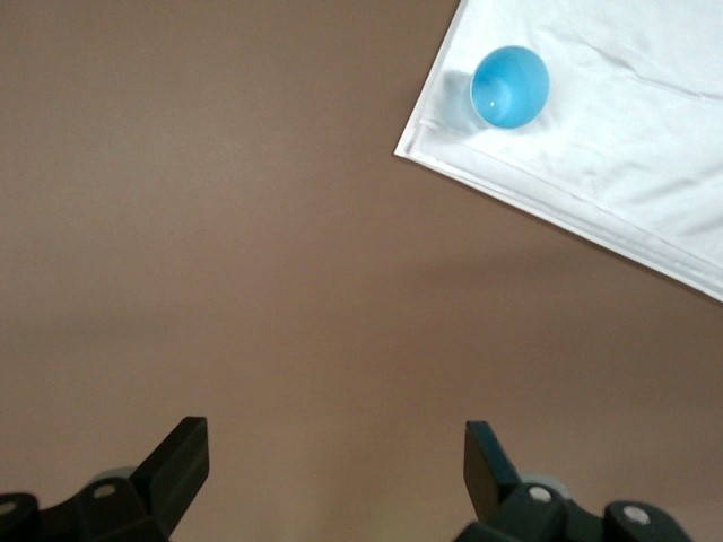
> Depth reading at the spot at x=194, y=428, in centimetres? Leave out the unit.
13.9
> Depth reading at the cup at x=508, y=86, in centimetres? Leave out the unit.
47.2
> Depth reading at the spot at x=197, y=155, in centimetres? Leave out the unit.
51.2
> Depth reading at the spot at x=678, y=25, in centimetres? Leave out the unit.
47.5
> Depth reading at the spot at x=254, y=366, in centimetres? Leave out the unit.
57.5
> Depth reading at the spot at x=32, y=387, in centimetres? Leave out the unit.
58.4
